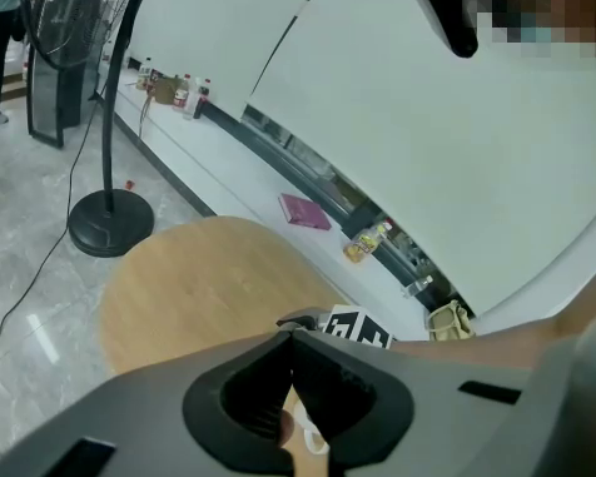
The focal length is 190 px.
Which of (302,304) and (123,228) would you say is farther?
(123,228)

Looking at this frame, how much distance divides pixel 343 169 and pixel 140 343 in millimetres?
868

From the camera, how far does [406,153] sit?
2.225ft

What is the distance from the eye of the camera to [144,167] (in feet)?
3.19

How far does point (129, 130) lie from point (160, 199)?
2.361ft

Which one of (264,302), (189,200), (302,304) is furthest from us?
(189,200)

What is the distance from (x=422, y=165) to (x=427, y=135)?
122mm

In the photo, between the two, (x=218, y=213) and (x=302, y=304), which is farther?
(x=218, y=213)

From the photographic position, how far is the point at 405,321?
0.81 meters

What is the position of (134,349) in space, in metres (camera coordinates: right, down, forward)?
(-0.247, 0.170, 0.204)

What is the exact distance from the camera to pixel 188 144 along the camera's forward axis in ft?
2.76

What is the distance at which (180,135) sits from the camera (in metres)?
0.84

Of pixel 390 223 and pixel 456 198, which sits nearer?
pixel 456 198

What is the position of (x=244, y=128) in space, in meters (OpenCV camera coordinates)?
(-0.302, -0.641, 0.983)

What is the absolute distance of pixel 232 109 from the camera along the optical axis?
2.913 feet

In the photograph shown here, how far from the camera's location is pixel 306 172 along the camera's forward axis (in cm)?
109.7

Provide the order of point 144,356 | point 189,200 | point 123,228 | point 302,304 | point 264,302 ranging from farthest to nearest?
point 189,200 > point 123,228 > point 302,304 > point 264,302 > point 144,356

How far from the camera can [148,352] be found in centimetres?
21.5

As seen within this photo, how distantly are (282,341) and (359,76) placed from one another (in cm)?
91.4

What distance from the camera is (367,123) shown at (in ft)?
2.25

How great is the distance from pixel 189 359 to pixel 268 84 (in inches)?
41.02

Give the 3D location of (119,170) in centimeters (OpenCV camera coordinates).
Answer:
(-107.4, -41.9, 84.3)

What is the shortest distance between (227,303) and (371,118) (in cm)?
82.3
